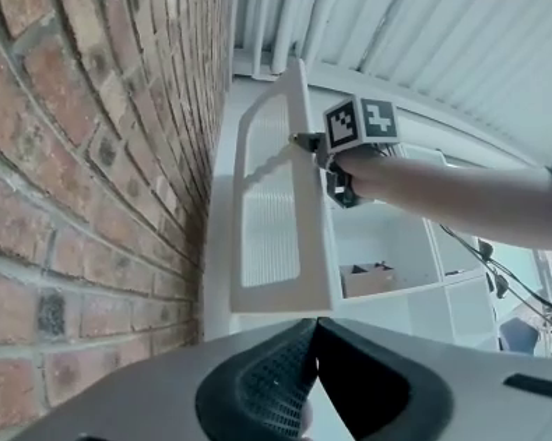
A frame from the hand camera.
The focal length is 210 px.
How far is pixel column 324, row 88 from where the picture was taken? Its depth is about 141.2 cm.
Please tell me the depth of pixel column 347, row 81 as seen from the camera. It's roughly 129.1 cm from the lens.
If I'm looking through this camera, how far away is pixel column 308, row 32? 85.8 cm, roughly.
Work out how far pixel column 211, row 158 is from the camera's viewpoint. 90.3 cm from the camera.
